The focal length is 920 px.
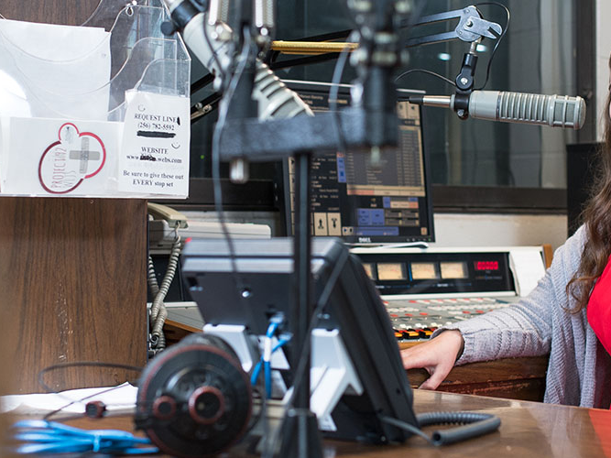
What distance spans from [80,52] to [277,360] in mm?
617

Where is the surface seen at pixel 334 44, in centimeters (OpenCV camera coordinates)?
(4, -23, 117)

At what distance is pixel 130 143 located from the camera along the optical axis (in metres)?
1.21

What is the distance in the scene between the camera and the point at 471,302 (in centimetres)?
206

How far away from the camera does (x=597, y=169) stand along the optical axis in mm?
2191

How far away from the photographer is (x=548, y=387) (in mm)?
1776

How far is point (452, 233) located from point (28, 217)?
153 centimetres

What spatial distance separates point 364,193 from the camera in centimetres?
217

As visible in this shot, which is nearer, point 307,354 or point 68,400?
point 307,354

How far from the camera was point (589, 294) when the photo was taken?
176cm

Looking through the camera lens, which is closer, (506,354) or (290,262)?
(290,262)

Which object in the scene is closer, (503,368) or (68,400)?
(68,400)

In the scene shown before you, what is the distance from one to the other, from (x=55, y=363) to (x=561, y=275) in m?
1.06

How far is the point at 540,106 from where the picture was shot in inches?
41.7

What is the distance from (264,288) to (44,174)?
1.76 ft

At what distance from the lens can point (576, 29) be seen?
2835 mm

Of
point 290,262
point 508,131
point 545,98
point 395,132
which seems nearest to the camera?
point 395,132

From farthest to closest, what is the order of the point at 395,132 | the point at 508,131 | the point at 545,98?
1. the point at 508,131
2. the point at 545,98
3. the point at 395,132

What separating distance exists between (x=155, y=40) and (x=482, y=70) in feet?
5.28

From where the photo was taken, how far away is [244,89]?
0.59 metres

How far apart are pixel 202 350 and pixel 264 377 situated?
0.29 feet

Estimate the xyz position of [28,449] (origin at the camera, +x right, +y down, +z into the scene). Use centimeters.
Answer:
(-20, 16, 71)

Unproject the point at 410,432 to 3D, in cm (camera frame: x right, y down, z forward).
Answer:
(9, 17, 78)
